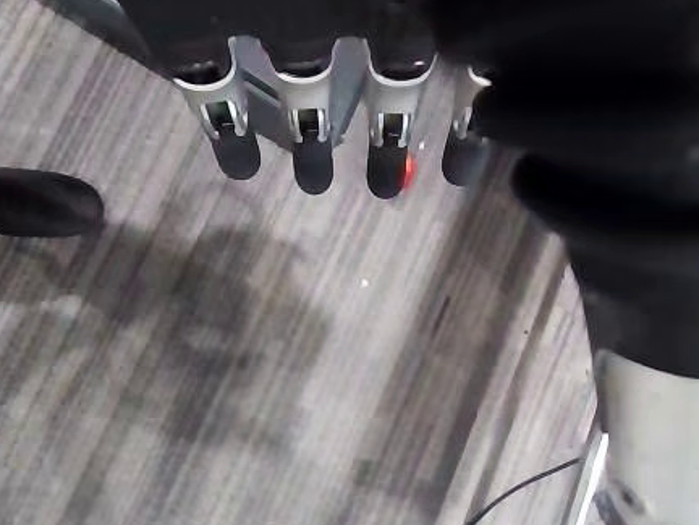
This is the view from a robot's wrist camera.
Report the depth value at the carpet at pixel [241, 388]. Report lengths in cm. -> Looks like 59.1 cm.
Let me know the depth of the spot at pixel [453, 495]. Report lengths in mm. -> It's about 695 mm away.
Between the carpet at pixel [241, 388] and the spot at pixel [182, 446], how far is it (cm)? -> 9.3 cm or so.
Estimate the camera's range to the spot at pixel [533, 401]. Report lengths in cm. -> Maybe 74.0 cm.
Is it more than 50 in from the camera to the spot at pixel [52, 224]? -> no
